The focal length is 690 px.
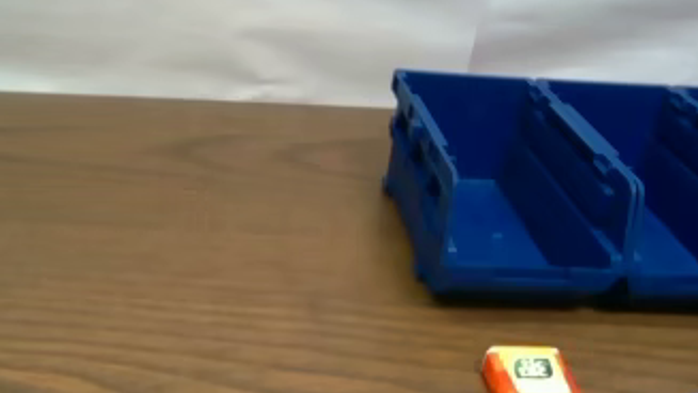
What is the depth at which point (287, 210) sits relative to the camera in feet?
1.58

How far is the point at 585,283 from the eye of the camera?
1.325 feet

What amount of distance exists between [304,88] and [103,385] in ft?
1.23

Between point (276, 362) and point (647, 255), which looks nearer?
point (276, 362)

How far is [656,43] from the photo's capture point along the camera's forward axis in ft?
2.16

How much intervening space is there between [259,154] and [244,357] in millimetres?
227

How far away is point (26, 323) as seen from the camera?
34.9cm

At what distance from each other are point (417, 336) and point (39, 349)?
202 mm

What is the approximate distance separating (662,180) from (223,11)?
0.36 meters

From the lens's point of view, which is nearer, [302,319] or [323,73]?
[302,319]

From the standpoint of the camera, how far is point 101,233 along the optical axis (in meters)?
0.43

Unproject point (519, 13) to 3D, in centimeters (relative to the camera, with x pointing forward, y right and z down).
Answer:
(62.4, 14.2, -15.6)

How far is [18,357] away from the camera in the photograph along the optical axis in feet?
1.07

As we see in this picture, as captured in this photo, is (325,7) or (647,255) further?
(325,7)

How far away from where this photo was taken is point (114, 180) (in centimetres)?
48.6

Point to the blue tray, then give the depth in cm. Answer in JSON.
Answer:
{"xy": [658, 206], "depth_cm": 51.7}

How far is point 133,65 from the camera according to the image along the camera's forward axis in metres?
0.60

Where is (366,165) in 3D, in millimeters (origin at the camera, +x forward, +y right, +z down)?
(555, 11, -24)
